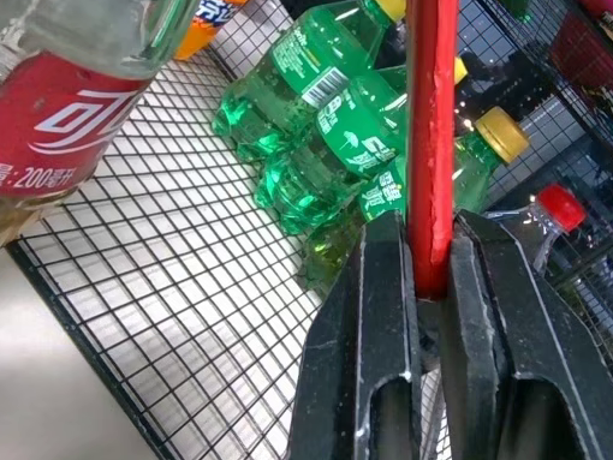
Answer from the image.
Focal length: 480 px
(1) Looking from the camera, where would a wedge on the bottle seen at (333, 42) stop it from drifting sideways into the cap seen at (501, 132), left or right?
Solution: right
(2) Knock the cap seen at (501, 132) into the bottle seen at (333, 42): which way does the bottle seen at (333, 42) go on camera, right or left?
Solution: left
